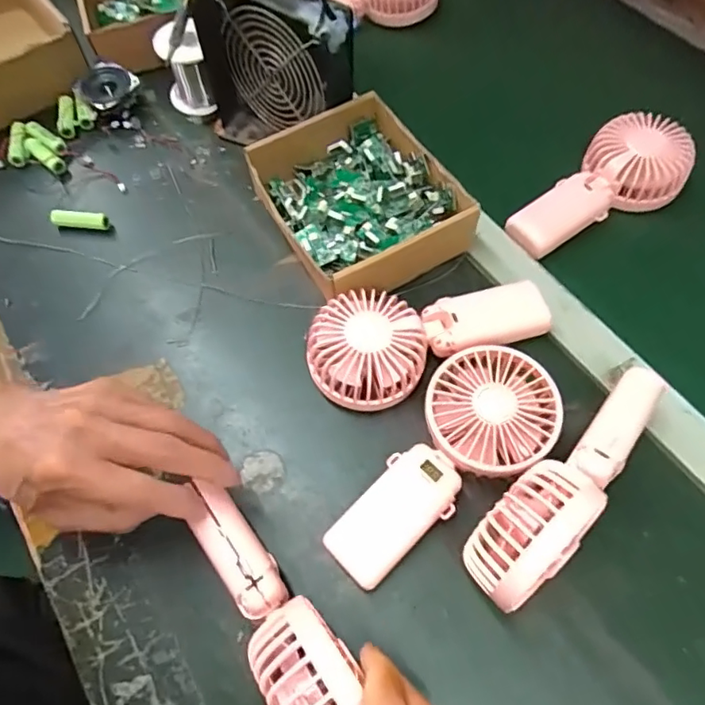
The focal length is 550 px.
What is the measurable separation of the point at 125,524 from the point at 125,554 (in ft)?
0.227

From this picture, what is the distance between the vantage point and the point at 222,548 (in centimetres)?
32.3

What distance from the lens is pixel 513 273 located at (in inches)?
18.32

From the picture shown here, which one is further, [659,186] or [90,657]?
[659,186]

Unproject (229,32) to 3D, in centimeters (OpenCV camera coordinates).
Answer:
(-10.7, -27.7, 47.5)

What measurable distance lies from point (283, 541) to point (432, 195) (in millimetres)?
311

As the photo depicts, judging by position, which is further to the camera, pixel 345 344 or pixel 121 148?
pixel 121 148

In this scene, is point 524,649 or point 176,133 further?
point 176,133

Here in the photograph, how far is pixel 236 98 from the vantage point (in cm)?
55.8

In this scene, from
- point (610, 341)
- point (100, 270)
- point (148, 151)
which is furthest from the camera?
point (148, 151)

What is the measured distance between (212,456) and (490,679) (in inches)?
8.73

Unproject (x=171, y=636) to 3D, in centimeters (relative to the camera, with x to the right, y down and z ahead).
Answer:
(-11.5, 18.1, 34.8)

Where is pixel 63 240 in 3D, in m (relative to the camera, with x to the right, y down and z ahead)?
(-0.264, -0.103, 0.500)

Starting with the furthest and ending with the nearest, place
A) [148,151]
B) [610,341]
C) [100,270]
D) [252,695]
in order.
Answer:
[148,151]
[100,270]
[610,341]
[252,695]

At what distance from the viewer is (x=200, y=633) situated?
1.142 ft

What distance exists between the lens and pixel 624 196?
481 millimetres

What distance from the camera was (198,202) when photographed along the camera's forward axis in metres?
0.521

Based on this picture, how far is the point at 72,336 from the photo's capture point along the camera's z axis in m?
0.454

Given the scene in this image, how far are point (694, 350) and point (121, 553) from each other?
686 mm

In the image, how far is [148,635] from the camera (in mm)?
349

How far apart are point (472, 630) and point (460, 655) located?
0.017m

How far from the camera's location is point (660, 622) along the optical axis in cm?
34.6

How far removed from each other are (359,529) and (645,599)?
18.9 centimetres
